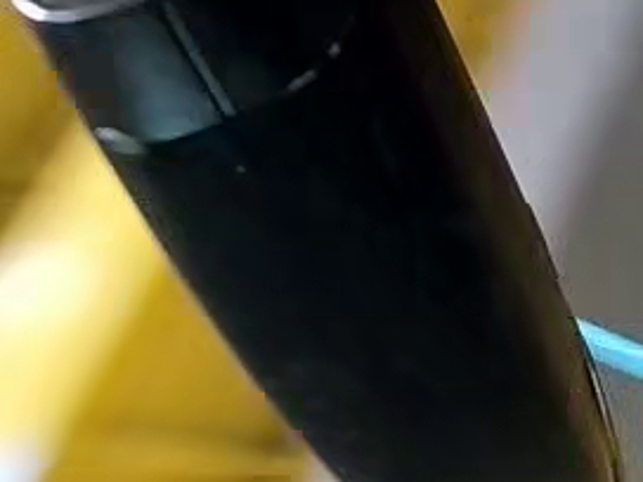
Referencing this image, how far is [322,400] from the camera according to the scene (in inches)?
2.95

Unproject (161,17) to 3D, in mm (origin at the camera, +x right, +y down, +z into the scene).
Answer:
(-11, -16, 52)

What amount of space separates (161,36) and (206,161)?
0.034 ft

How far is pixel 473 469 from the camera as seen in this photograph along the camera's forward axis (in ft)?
0.259

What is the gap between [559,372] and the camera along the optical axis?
0.075 meters

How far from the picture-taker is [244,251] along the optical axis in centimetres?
6.4

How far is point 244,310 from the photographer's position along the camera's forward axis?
0.070 meters

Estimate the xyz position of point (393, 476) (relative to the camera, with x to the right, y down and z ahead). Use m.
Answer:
(0.008, 0.025, 0.081)

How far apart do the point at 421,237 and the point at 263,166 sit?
1.5 centimetres

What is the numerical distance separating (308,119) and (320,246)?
12 mm

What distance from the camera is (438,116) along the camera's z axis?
0.059 m

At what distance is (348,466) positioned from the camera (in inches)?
3.21

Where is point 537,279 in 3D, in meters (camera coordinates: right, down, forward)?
(0.022, 0.004, 0.070)

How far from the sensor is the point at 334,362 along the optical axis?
0.232ft

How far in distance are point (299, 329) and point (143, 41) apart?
29 millimetres

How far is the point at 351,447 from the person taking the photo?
0.079m
